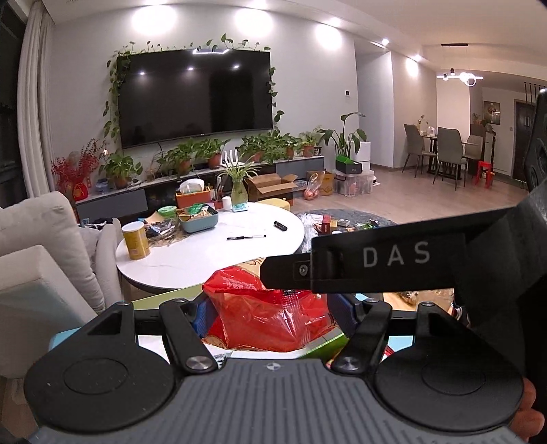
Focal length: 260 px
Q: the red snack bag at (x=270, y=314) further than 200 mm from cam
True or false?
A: false
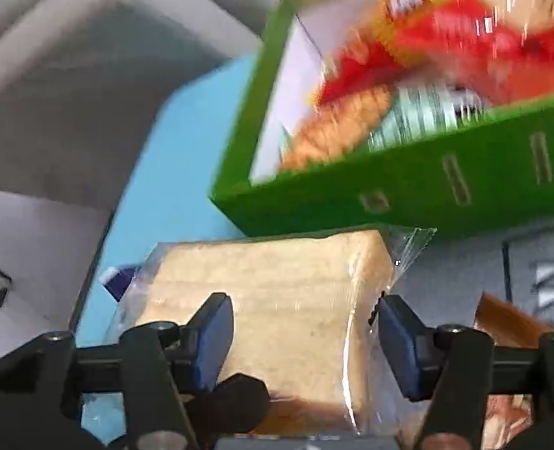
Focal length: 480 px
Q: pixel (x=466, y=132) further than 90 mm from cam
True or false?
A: true
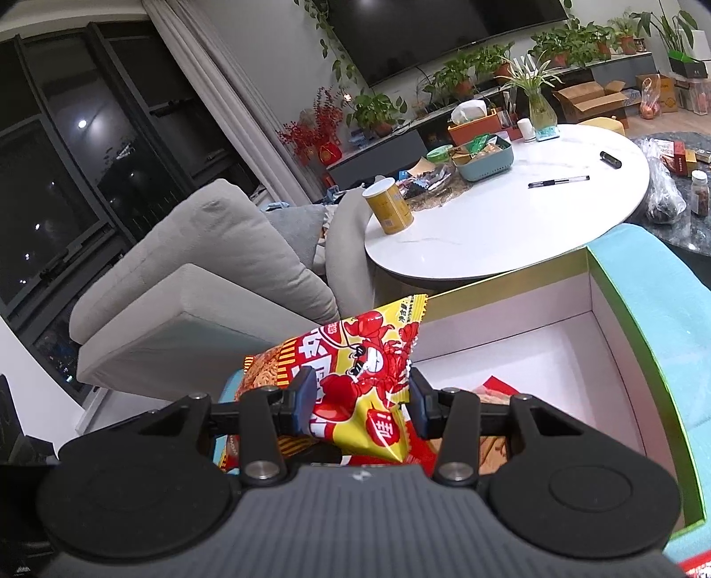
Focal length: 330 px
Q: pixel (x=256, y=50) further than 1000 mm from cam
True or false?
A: true
